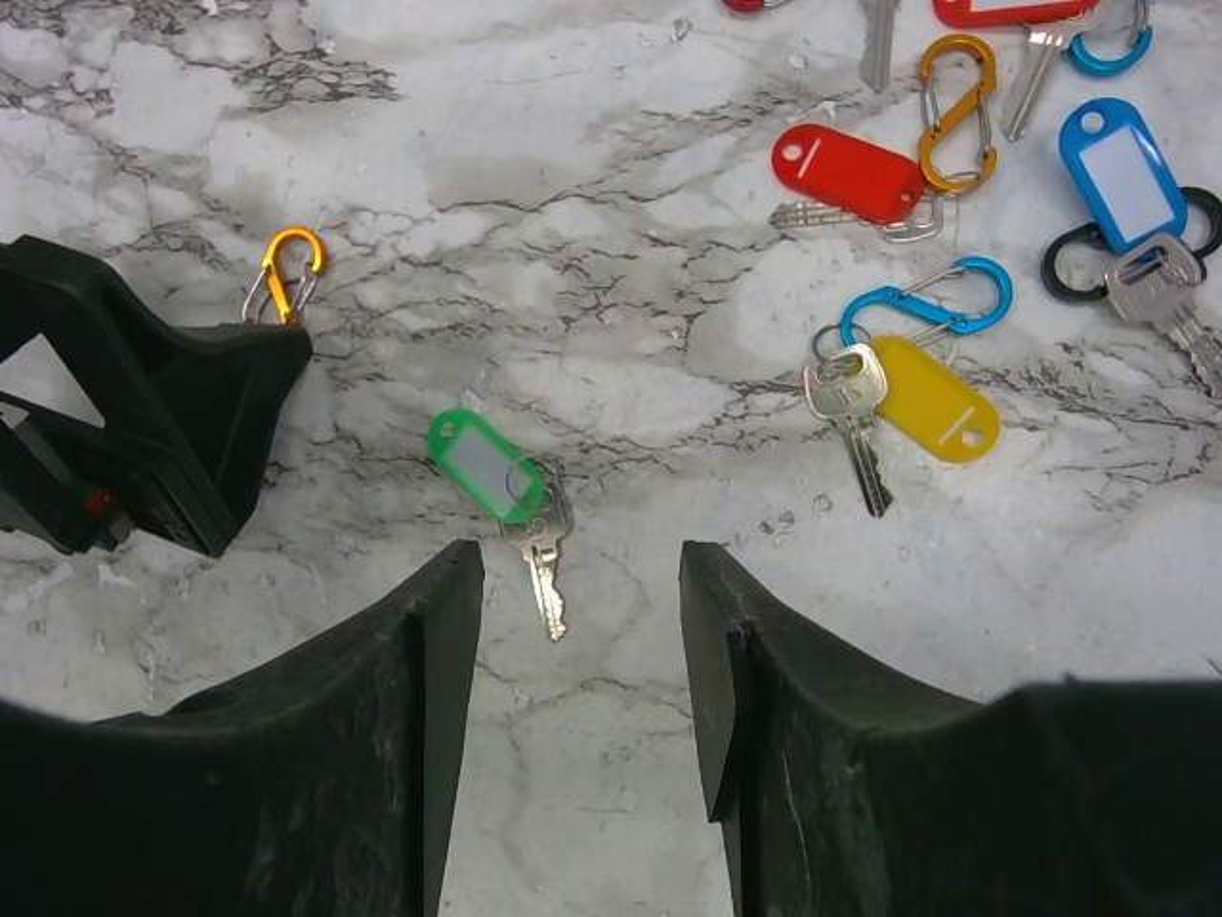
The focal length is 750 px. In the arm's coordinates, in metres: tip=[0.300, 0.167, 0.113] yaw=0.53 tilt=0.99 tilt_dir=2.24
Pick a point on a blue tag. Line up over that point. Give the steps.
Blue tag: pixel (1117, 167)
Going straight down, the gripper lands at: (649, 546)
Offset right in the picture ≈ 0.140 m
Offset up in the picture ≈ 0.107 m
Picture right, in the arm's axes = (cos(yaw), sin(yaw)) = (cos(0.53), sin(0.53)) = (0.863, 0.506)
Picture up, in the arm's axes = (-sin(yaw), cos(yaw)) = (-0.506, 0.863)
Move = offset right × picture right + offset up × picture up = 0.140 × (0.863, 0.506) + 0.107 × (-0.506, 0.863) = (0.067, 0.163) m
Target = tip + move = (0.300, 0.167) + (0.067, 0.163) = (0.367, 0.330) m
Length of the move = √(0.067² + 0.163²) = 0.176 m
Already lined up (within 0.02 m)? 0.176 ≥ 0.02, so no
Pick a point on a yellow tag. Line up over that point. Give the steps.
Yellow tag: pixel (951, 421)
Going straight down, the gripper lands at: (649, 546)
Offset right in the picture ≈ 0.093 m
Offset up in the picture ≈ 0.036 m
Picture right, in the arm's axes = (cos(yaw), sin(yaw)) = (cos(0.53), sin(0.53)) = (0.863, 0.506)
Picture up, in the arm's axes = (-sin(yaw), cos(yaw)) = (-0.506, 0.863)
Move = offset right × picture right + offset up × picture up = 0.093 × (0.863, 0.506) + 0.036 × (-0.506, 0.863) = (0.062, 0.078) m
Target = tip + move = (0.300, 0.167) + (0.062, 0.078) = (0.362, 0.245) m
Length of the move = √(0.062² + 0.078²) = 0.100 m
Already lined up (within 0.02 m)? 0.100 ≥ 0.02, so no
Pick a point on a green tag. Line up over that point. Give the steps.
Green tag: pixel (468, 449)
Going straight down, the gripper lands at: (649, 546)
Offset right in the picture ≈ -0.061 m
Offset up in the picture ≈ 0.032 m
Picture right, in the arm's axes = (cos(yaw), sin(yaw)) = (cos(0.53), sin(0.53)) = (0.863, 0.506)
Picture up, in the arm's axes = (-sin(yaw), cos(yaw)) = (-0.506, 0.863)
Move = offset right × picture right + offset up × picture up = -0.061 × (0.863, 0.506) + 0.032 × (-0.506, 0.863) = (-0.069, -0.003) m
Target = tip + move = (0.300, 0.167) + (-0.069, -0.003) = (0.231, 0.164) m
Length of the move = √((-0.069)² + (-0.003)²) = 0.069 m
Already lined up (within 0.02 m)? 0.069 ≥ 0.02, so no
